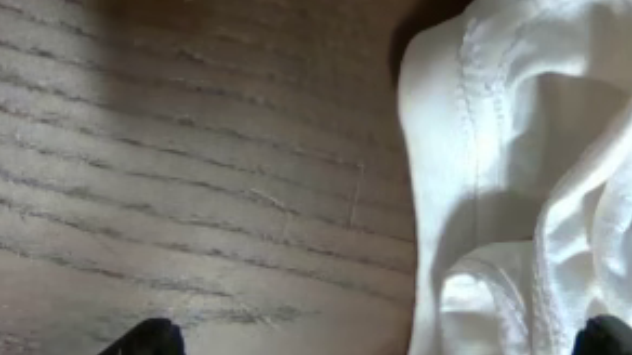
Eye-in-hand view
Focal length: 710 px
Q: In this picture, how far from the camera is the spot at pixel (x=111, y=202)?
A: 15.2 cm
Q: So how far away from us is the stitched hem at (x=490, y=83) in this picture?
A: 13.5 cm
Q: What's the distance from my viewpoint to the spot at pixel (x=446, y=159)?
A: 14.5 cm
